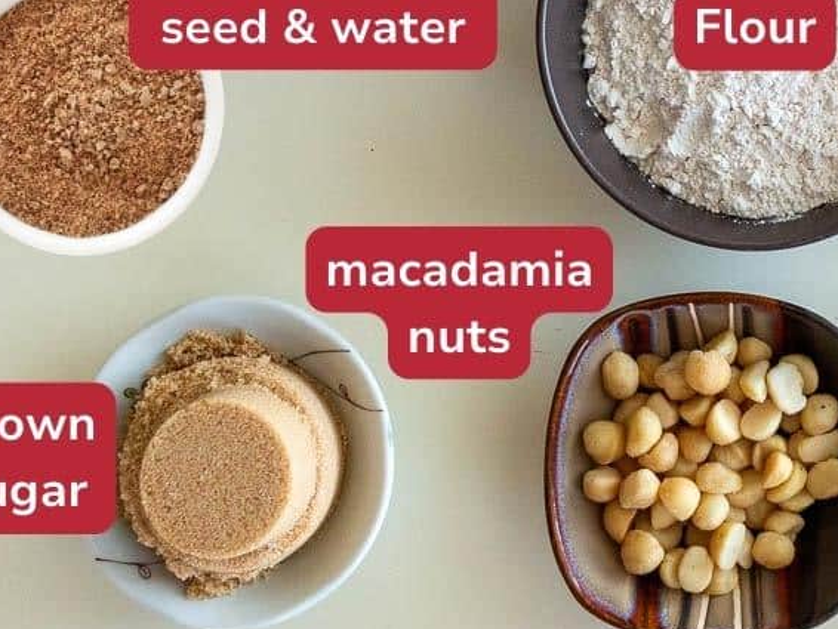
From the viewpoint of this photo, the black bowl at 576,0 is 0.831 m away.
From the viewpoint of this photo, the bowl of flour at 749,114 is 0.806 m away.
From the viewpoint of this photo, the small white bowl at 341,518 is 0.817 m away.
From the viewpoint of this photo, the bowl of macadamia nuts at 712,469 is 0.818 m away.
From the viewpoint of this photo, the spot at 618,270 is 0.848 m away.
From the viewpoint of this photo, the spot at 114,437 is 0.815 m away.
